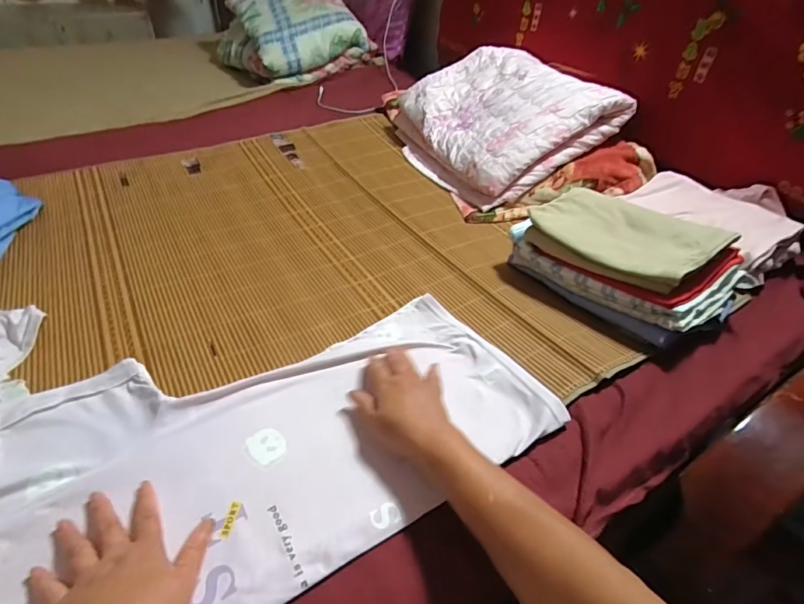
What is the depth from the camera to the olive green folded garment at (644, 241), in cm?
69.6
